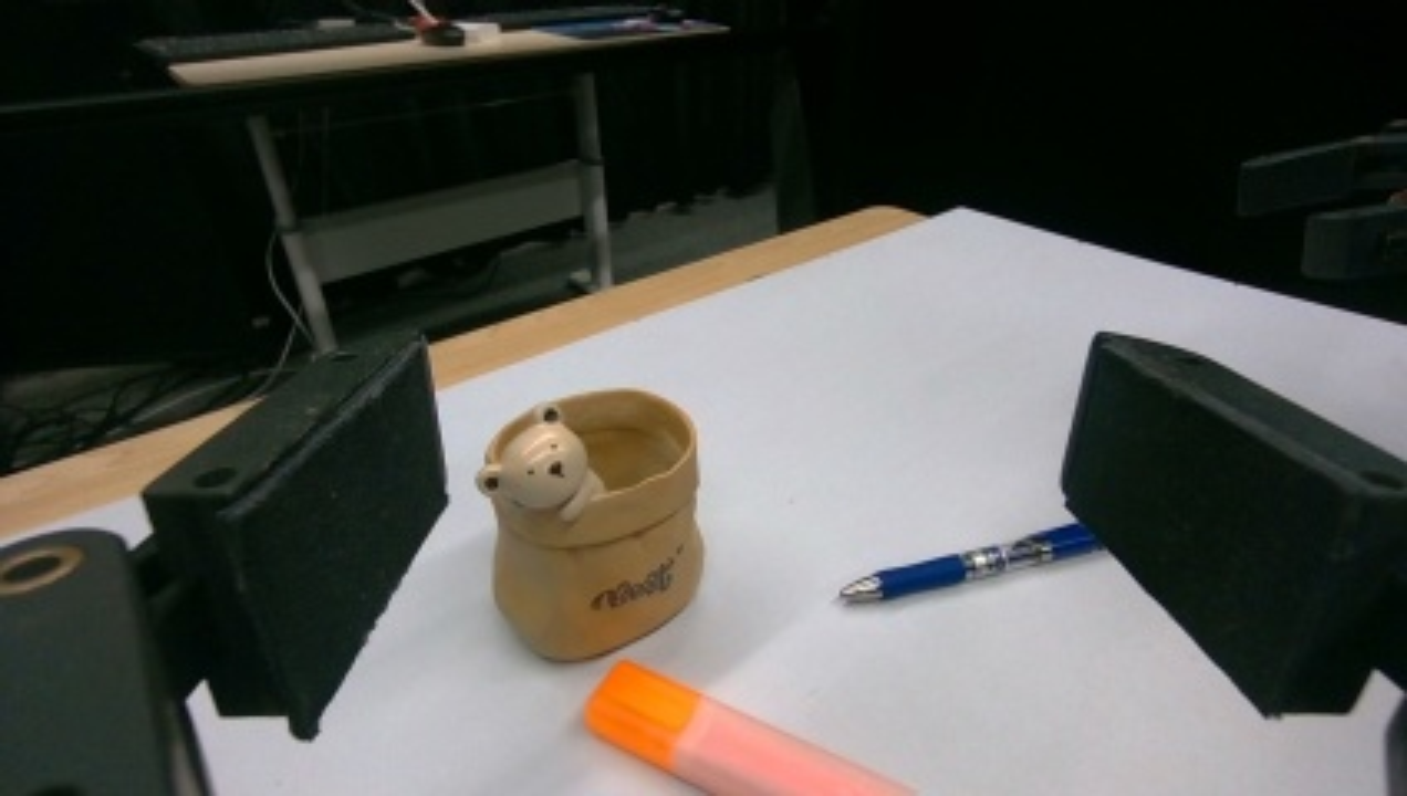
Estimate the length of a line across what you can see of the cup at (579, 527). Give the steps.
Real size ≈ 7.1 cm
Endpoints: (500, 539), (693, 510)
Apparent size = √((693 - 500)² + (539 - 510)²) = 195 px
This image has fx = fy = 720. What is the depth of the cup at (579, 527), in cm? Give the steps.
Depth = focal length × real size / apparent size = 720 × 7.1 / 195 = 26.2 cm
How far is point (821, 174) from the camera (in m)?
1.568
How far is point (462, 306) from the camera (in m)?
2.056
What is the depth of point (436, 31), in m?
1.308
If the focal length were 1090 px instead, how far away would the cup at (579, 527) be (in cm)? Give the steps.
Depth = focal length × real size / apparent size = 1090 × 7.1 / 195 = 39.7 cm
